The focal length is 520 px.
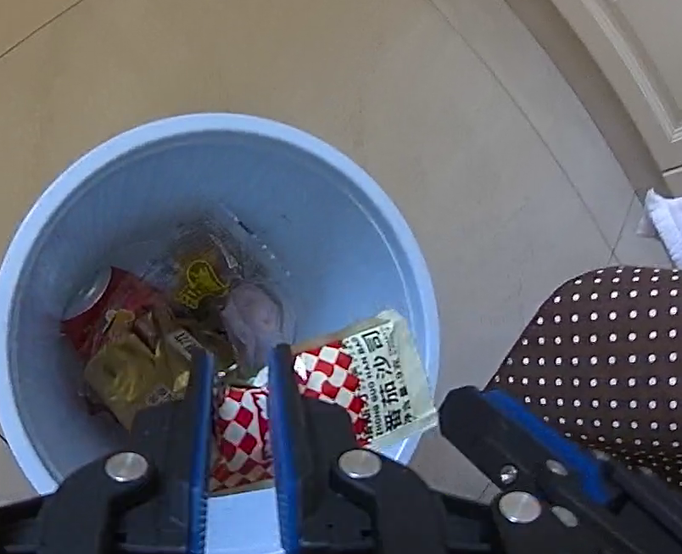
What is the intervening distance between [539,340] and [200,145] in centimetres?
22.2

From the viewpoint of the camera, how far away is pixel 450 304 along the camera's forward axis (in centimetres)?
64.2

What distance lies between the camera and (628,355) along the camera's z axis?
245 mm

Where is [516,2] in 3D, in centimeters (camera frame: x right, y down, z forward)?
(31.7, -44.5, 76.3)

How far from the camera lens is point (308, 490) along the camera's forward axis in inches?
3.10

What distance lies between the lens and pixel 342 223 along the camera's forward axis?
1.053 ft

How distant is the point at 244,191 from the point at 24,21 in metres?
0.347

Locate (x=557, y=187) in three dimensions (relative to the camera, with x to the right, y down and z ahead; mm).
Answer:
(348, -132, 770)

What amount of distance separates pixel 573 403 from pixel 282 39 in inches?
19.50

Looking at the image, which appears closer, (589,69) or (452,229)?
(452,229)

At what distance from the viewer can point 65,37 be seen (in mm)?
441

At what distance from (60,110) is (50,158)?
5.1cm

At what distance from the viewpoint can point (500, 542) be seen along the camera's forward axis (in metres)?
0.067

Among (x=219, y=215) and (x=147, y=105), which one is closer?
(x=219, y=215)

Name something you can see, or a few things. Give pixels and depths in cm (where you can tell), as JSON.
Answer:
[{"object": "red can", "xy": [97, 303], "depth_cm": 39.9}, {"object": "red-and-white checkered ketchup packet", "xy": [368, 388], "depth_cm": 13.9}, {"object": "light blue trash bin", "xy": [63, 226]}]

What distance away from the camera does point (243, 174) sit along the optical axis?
301mm

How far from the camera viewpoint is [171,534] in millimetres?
67

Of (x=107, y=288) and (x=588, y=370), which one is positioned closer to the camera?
(x=588, y=370)
